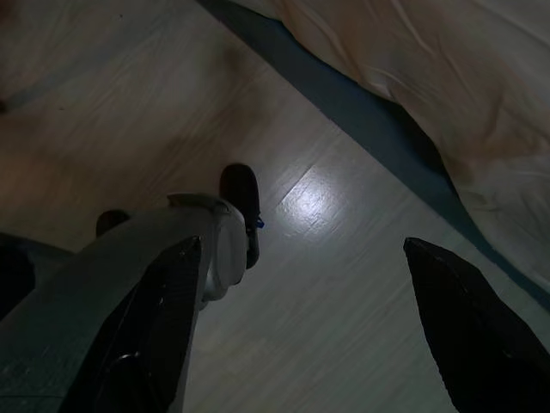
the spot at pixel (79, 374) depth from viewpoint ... 6.4 cm
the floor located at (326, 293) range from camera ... 67.7 cm
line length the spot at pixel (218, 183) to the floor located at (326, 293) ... 29.6 cm
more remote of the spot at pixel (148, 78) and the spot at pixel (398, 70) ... The spot at pixel (148, 78)
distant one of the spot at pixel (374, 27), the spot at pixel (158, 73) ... The spot at pixel (158, 73)
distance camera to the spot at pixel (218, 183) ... 63.0 cm
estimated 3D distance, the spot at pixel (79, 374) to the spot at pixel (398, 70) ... 36.0 cm
